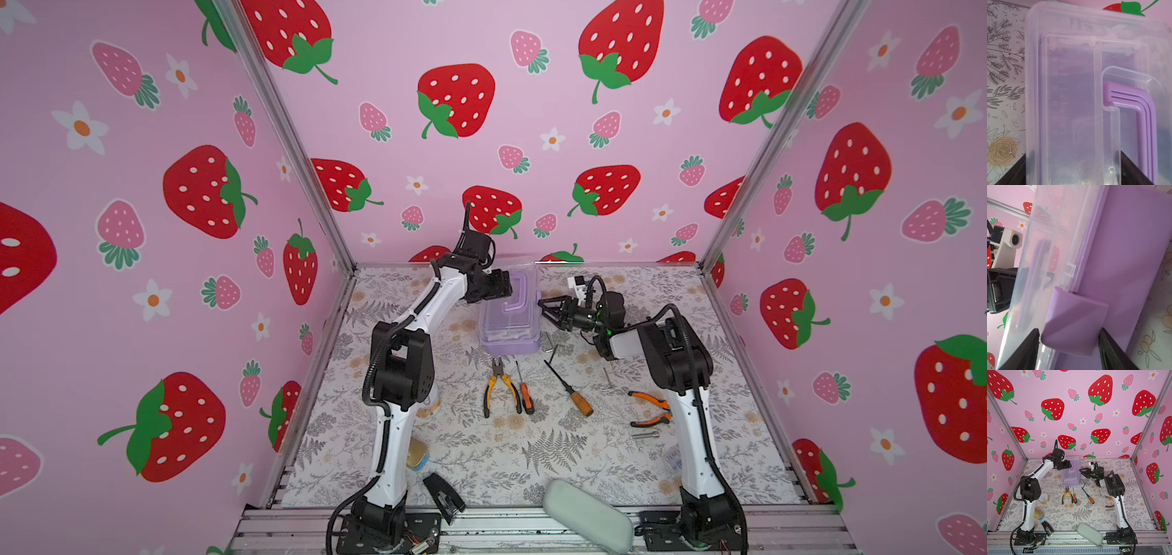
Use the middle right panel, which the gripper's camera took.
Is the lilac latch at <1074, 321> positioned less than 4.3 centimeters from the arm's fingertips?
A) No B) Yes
B) Yes
